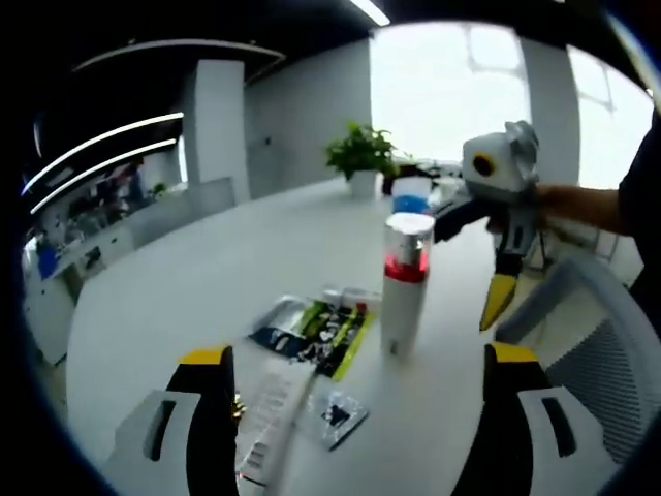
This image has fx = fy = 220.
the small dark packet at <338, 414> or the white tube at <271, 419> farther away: the small dark packet
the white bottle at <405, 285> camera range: 18 cm
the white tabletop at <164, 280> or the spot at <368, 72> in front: the white tabletop at <164, 280>
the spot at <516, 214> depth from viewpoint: 17 cm
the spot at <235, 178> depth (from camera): 235 cm
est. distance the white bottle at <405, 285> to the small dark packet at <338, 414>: 14 cm
